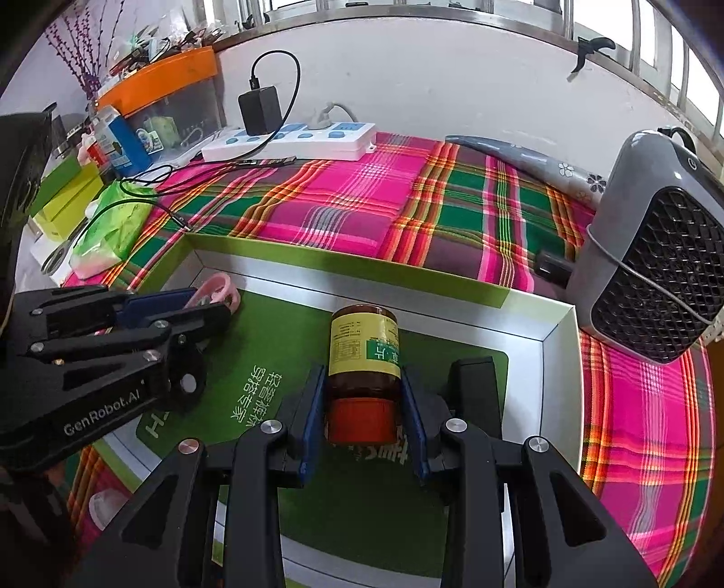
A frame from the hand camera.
1. Along the camera axes (x right, y down, z forward), how far is the brown pill bottle from the camera in each direction? Give signed values in cm.
(0.1, 2.9, 9.8)
